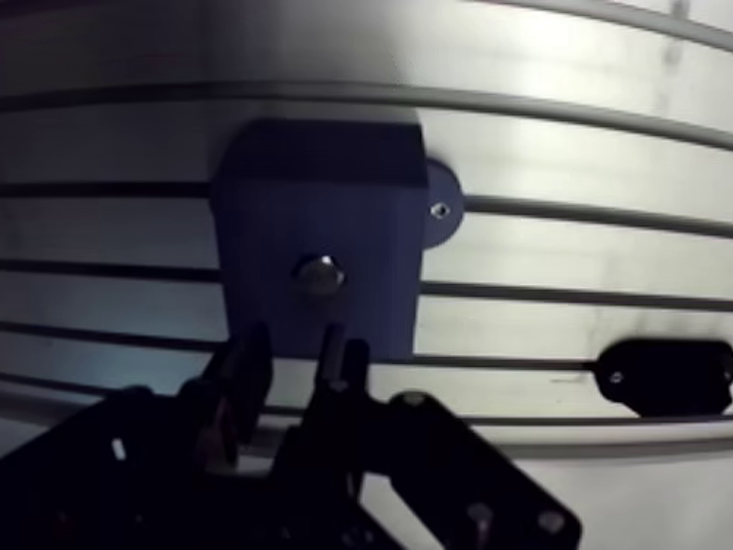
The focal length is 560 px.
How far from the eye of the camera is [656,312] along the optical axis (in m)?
0.290

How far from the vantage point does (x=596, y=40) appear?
21.4cm

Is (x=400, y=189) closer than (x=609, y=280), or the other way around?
(x=400, y=189)

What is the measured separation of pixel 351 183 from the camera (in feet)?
0.609

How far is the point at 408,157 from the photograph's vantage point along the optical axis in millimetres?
205

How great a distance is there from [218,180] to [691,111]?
8.37 inches

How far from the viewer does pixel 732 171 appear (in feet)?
0.788

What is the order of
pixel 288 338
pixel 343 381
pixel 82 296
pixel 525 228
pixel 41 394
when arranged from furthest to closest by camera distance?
pixel 41 394 > pixel 82 296 > pixel 525 228 > pixel 288 338 > pixel 343 381

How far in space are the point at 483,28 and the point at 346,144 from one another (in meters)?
0.077

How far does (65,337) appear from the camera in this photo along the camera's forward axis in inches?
12.77

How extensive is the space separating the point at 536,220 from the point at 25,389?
367 mm

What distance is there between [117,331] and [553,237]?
25.4 centimetres

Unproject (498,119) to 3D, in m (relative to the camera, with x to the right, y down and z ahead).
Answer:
(0.058, -0.070, 0.238)

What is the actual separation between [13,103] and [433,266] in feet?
0.785

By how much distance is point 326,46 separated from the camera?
0.734 ft

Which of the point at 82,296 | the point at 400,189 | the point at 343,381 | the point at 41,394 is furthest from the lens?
the point at 41,394

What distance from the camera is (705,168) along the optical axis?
0.789ft

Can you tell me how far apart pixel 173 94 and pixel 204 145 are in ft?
0.096

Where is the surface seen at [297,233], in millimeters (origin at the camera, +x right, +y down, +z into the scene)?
(-24, -15, 195)

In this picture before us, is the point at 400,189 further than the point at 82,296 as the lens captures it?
No

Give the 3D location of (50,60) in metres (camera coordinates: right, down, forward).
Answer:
(-0.154, -0.104, 0.227)

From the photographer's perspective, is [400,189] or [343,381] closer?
[343,381]

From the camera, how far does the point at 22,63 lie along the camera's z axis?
0.743ft
